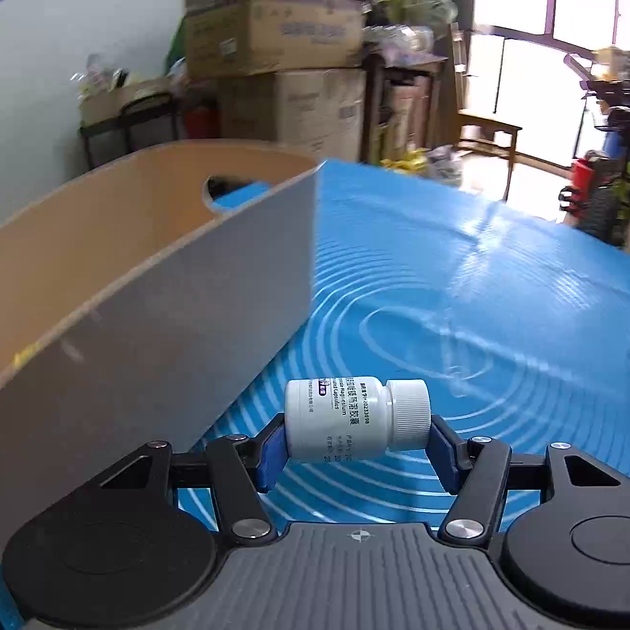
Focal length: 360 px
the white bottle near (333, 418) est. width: 3 centimeters
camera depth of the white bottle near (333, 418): 12 centimeters
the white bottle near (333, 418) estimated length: 5 centimeters
